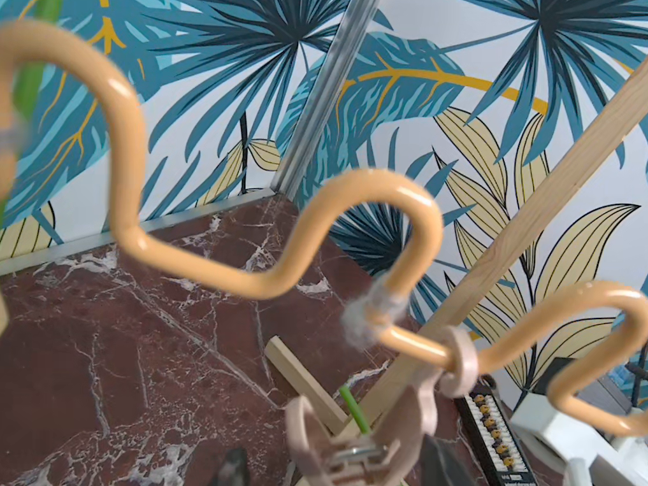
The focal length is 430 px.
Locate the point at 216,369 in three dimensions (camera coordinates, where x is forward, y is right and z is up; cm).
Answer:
(50.1, -12.1, -13.4)

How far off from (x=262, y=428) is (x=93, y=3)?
1.420 ft

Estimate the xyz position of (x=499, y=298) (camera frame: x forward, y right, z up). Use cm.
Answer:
(70.6, 29.2, -8.5)

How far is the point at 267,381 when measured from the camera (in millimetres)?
522

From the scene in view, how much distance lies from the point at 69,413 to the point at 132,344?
3.42 inches

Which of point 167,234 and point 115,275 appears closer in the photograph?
point 115,275

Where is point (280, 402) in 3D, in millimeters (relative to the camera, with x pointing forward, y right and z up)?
(509, -49, -172)

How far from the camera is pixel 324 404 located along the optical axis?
510mm

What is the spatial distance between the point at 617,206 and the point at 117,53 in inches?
25.58

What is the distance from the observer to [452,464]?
0.284ft

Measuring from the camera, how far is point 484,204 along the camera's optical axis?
67.8cm

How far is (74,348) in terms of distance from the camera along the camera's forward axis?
1.468ft

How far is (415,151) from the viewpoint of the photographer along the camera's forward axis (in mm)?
721

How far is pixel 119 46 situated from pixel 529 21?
1.727ft

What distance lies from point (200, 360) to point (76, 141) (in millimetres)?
267

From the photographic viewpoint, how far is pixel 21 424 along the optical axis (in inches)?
15.02

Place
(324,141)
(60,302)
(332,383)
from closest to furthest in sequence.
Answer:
(60,302)
(332,383)
(324,141)

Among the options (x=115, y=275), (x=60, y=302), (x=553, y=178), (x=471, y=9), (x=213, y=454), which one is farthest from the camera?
(x=471, y=9)

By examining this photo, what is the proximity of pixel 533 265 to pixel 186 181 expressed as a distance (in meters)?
0.552

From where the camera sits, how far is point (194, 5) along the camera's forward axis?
48.1cm

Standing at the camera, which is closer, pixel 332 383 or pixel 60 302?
pixel 60 302

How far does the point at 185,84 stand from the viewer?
543 mm
